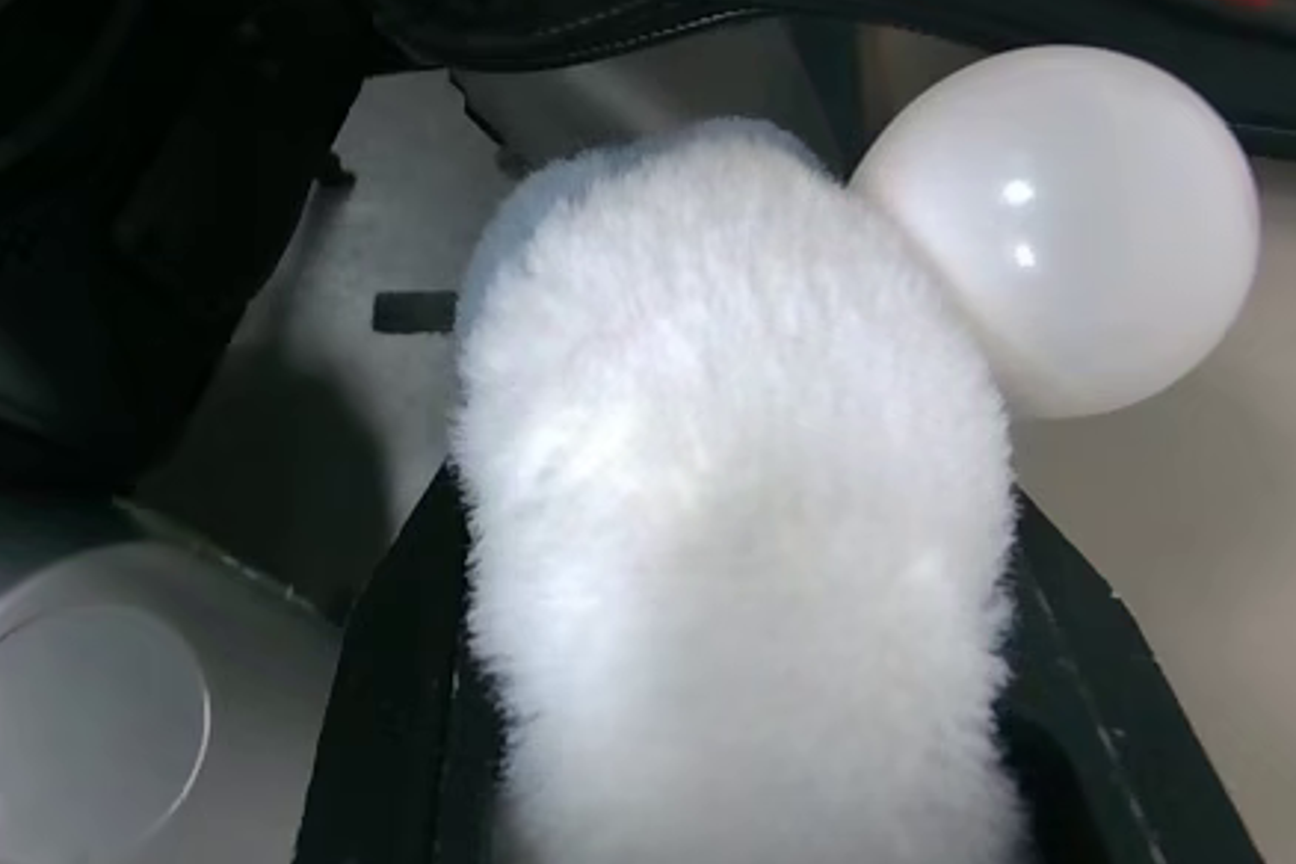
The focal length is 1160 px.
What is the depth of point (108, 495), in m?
0.253
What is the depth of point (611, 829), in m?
0.060
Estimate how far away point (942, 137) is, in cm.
8.5
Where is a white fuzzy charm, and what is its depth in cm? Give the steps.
Position in the image: (744, 507)
Opposite edges: (470, 576), (1012, 531)
Size in pixels = sqrt((1012 - 470)^2 + (576 - 531)^2) = 544 px
True size: about 3.3 cm
Distance = focal length * true size / size in pixels = 1160 * 3.3 / 544 = 7.0 cm
